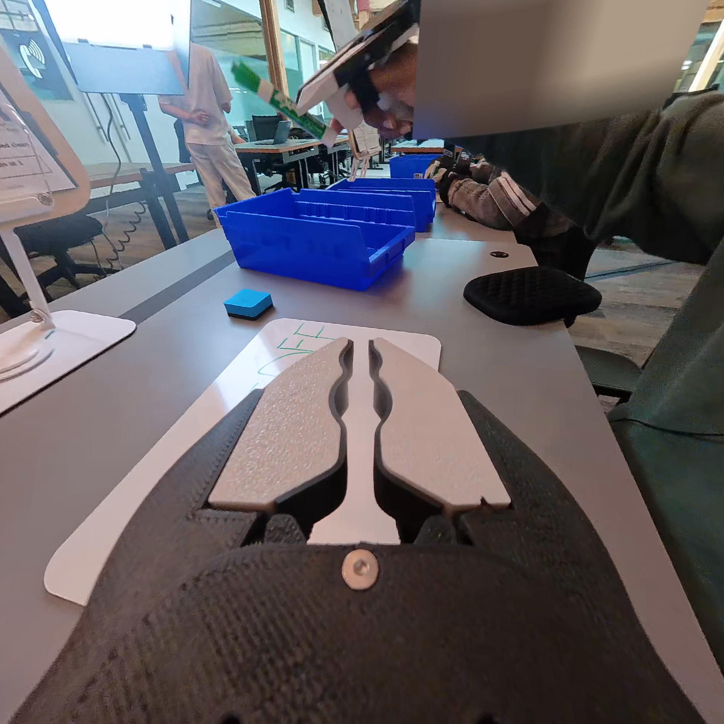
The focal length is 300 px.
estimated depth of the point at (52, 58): 340.7 centimeters
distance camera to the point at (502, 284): 45.0 centimeters
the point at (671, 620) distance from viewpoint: 16.5 centimeters
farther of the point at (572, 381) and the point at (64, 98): The point at (64, 98)
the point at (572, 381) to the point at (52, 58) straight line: 590.6 centimeters
